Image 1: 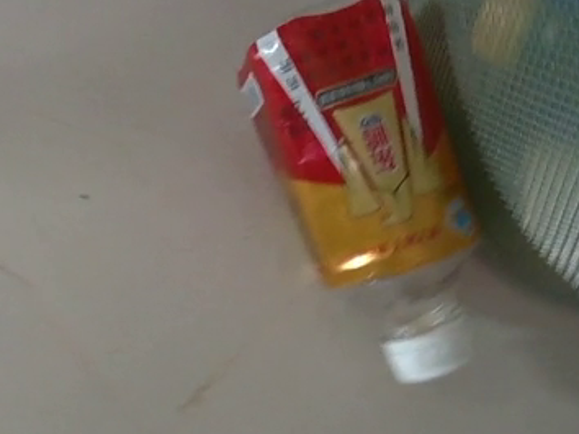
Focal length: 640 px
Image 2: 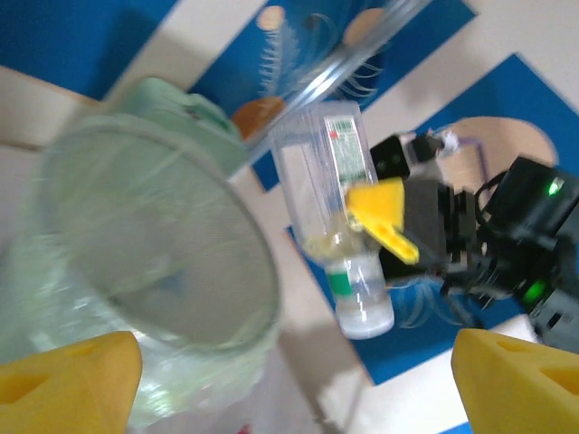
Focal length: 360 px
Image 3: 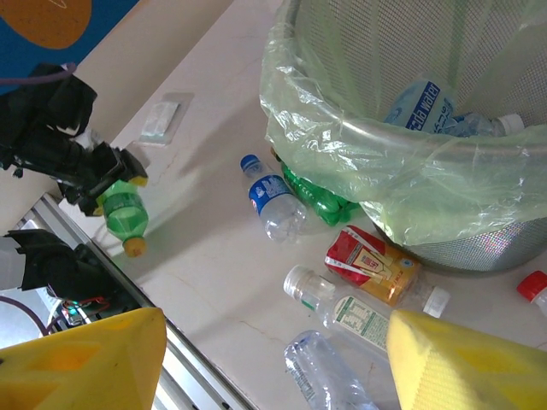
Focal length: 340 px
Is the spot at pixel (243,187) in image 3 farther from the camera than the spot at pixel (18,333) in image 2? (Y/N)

Y

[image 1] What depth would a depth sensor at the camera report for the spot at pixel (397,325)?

22.9 cm

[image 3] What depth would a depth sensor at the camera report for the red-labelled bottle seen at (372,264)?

36.0 cm

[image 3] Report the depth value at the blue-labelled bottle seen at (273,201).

44.4 cm

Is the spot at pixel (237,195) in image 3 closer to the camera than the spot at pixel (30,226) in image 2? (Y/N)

N

